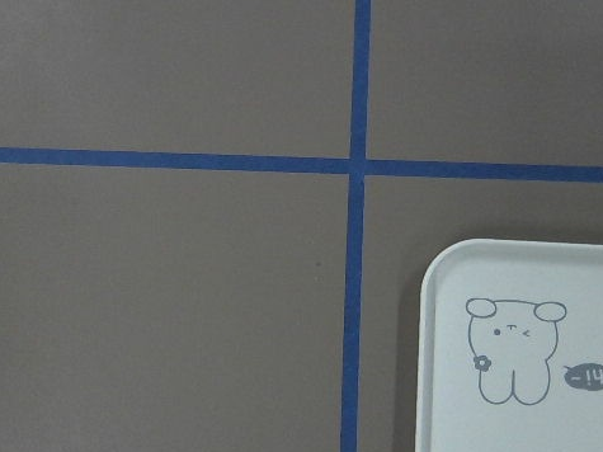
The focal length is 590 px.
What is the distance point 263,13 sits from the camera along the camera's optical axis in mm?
379

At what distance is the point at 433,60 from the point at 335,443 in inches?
9.67

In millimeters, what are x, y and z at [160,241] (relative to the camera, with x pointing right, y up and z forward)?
(-89, -10, 371)

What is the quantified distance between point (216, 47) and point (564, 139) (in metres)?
0.226

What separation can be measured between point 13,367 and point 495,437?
0.987 ft

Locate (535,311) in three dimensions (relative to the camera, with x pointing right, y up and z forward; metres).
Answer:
(0.141, -0.052, 0.362)

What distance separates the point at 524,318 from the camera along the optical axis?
36.2cm

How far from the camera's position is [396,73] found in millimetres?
375

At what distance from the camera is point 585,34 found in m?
0.374

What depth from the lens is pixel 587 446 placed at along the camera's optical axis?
356 mm

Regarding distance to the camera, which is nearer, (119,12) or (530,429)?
(530,429)

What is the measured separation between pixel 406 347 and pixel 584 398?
4.29 inches

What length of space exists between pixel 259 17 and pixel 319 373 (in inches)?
9.01

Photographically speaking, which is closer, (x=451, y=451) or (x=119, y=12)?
(x=451, y=451)

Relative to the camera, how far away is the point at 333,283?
367 mm

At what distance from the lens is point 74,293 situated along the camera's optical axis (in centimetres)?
36.9

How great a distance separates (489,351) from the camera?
361mm

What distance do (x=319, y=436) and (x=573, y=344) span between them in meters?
0.163

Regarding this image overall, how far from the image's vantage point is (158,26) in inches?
14.95

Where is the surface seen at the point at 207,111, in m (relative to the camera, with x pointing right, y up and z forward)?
(-0.060, 0.073, 0.375)
